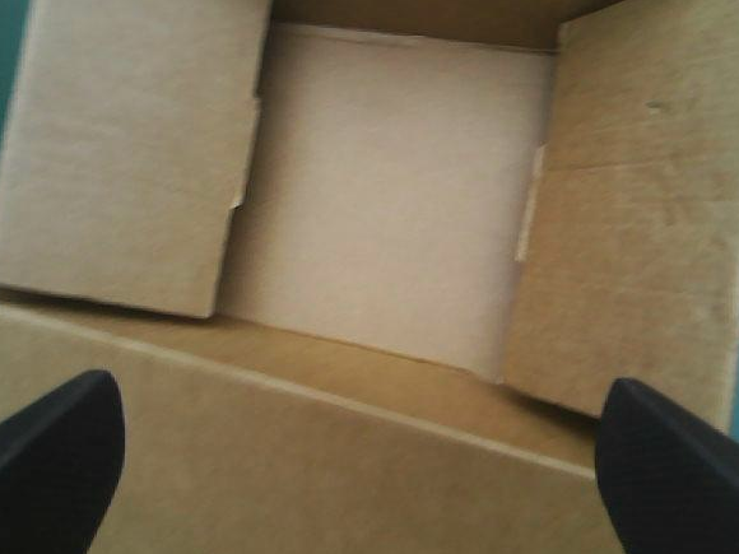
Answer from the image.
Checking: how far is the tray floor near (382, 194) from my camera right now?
35.6 cm.
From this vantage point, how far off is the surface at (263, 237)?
36.5 cm.
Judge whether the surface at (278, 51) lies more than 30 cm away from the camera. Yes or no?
Yes.
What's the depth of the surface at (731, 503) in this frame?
8.5 cm.
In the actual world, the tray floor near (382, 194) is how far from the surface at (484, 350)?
10.3 cm.
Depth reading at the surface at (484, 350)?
34.1 cm.
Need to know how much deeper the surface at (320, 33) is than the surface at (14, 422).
27.2 cm.
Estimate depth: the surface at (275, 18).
37.4 cm.
